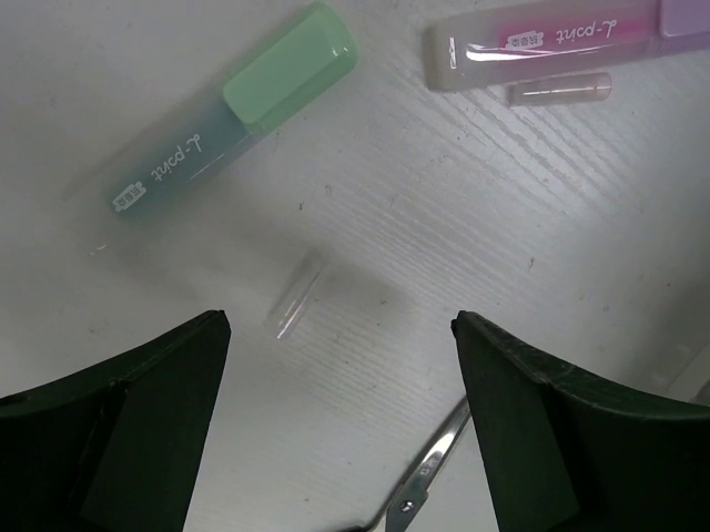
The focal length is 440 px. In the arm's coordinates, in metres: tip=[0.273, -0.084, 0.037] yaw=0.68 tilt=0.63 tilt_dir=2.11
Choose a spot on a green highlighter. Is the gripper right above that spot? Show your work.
Green highlighter: pixel (302, 60)
Spot straight below the gripper: (336, 294)
Offset right in the picture ≈ -0.010 m
Offset up in the picture ≈ 0.084 m
Picture right, in the arm's axes = (cos(yaw), sin(yaw)) = (cos(0.68), sin(0.68)) = (0.778, 0.629)
Picture up, in the arm's axes = (-sin(yaw), cos(yaw)) = (-0.629, 0.778)
Move = offset right · picture right + offset up · picture up = -0.010 · (0.778, 0.629) + 0.084 · (-0.629, 0.778) = (-0.061, 0.059) m
Target = tip + move = (0.273, -0.084) + (-0.061, 0.059) = (0.212, -0.025) m
Length of the move = √((-0.061)² + 0.059²) = 0.085 m
Lined up (within 0.02 m)? 0.085 ≥ 0.02, so no
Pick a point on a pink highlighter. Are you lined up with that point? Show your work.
Pink highlighter: pixel (540, 39)
Spot straight below the gripper: (336, 294)
Offset right in the picture ≈ 0.069 m
Offset up in the picture ≈ 0.092 m
Picture right, in the arm's axes = (cos(yaw), sin(yaw)) = (cos(0.68), sin(0.68)) = (0.778, 0.629)
Picture up, in the arm's axes = (-sin(yaw), cos(yaw)) = (-0.629, 0.778)
Move = offset right · picture right + offset up · picture up = 0.069 · (0.778, 0.629) + 0.092 · (-0.629, 0.778) = (-0.004, 0.115) m
Target = tip + move = (0.273, -0.084) + (-0.004, 0.115) = (0.269, 0.031) m
Length of the move = √((-0.004)² + 0.115²) = 0.115 m
Lined up (within 0.02 m)? 0.115 ≥ 0.02, so no
